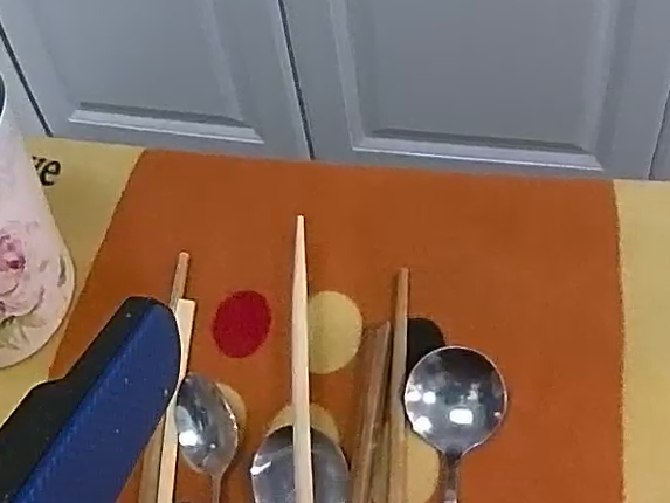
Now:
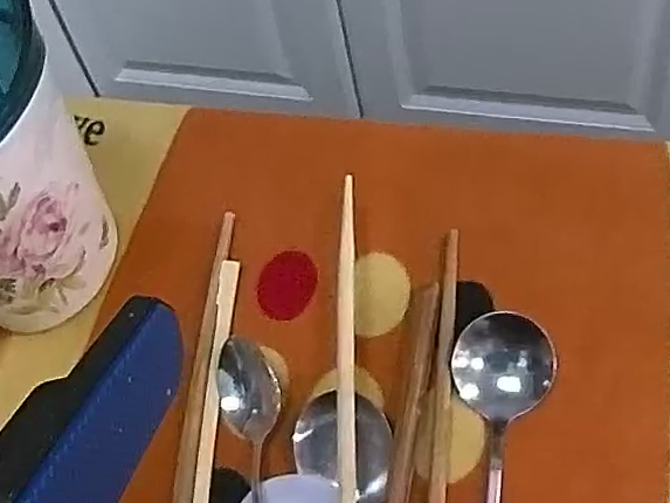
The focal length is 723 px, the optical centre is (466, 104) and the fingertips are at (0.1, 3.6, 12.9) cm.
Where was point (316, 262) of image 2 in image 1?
[270, 300]
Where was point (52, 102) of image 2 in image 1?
[11, 141]
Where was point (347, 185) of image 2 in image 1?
[299, 225]
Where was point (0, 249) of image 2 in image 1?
out of view
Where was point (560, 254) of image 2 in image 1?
[513, 290]
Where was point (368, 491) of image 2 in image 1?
out of view
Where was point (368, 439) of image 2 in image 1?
[325, 472]
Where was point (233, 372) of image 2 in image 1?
[191, 408]
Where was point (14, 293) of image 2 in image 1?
out of view
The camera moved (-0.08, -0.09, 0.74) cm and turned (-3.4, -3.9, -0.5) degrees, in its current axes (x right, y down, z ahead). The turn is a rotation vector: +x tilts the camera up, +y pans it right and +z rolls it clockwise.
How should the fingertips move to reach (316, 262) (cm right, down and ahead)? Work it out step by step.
Match in image 1: (270, 300)
Lens distortion: too large to triangulate
Estimated depth ≈ 31.9 cm
Right of the camera ≈ -6.9 cm
Down from the camera ≈ 7.2 cm
From the fingertips = (right, down, depth) - fingertips = (-6.9, 7.2, 31.9) - (0.1, 3.6, 12.9) = (-7.0, 3.6, 19.0) cm
Between the fingers? no
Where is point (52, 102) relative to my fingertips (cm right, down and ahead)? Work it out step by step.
Match in image 1: (11, 141)
Lens distortion: too large to triangulate
Estimated depth ≈ 26.1 cm
Right of the camera ≈ -17.0 cm
Down from the camera ≈ -0.1 cm
From the fingertips = (right, down, depth) - fingertips = (-17.0, -0.1, 26.1) - (0.1, 3.6, 12.9) = (-17.1, -3.7, 13.2) cm
Between the fingers? no
